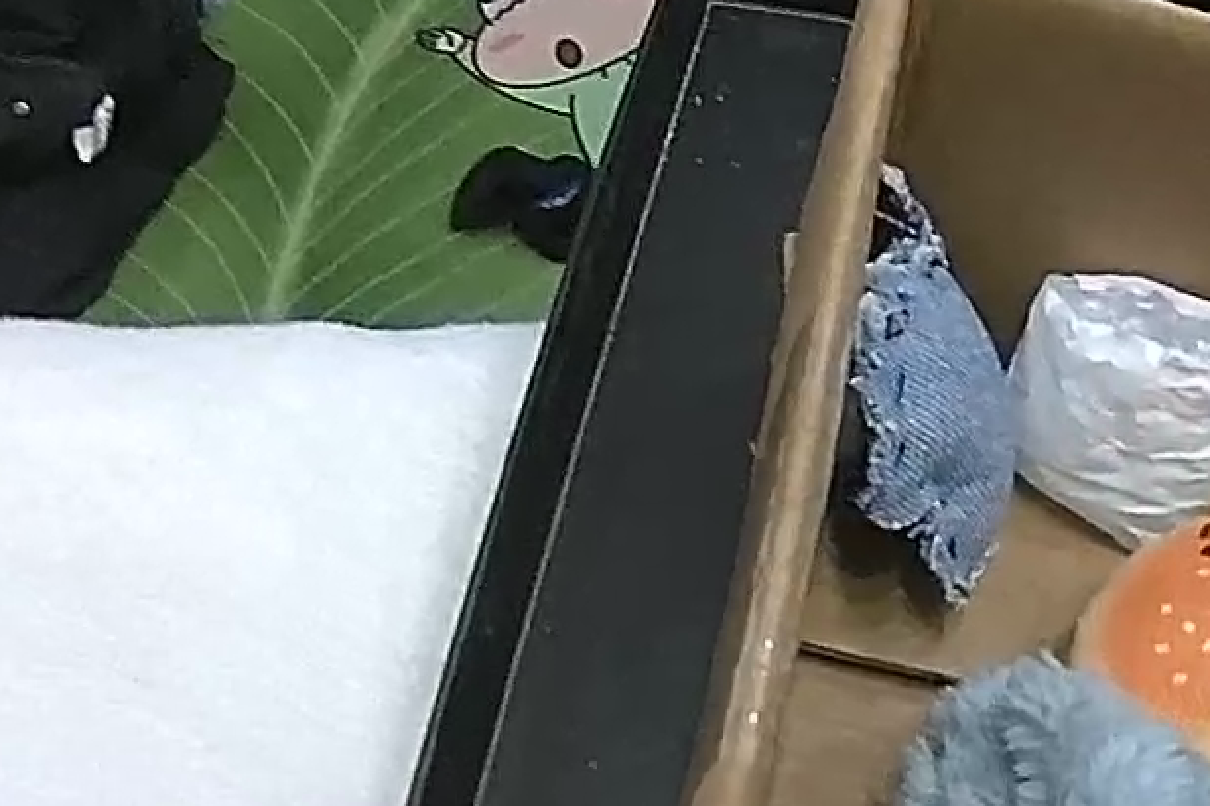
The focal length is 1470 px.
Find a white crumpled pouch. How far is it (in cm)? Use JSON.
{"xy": [1136, 401], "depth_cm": 24.1}
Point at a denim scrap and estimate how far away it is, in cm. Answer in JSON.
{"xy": [939, 420], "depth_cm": 21.9}
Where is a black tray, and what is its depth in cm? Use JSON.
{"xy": [574, 519], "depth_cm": 27.2}
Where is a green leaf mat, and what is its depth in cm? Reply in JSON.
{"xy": [377, 125], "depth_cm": 93.2}
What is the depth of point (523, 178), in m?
0.905
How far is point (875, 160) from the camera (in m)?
0.187
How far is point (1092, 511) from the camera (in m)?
0.260
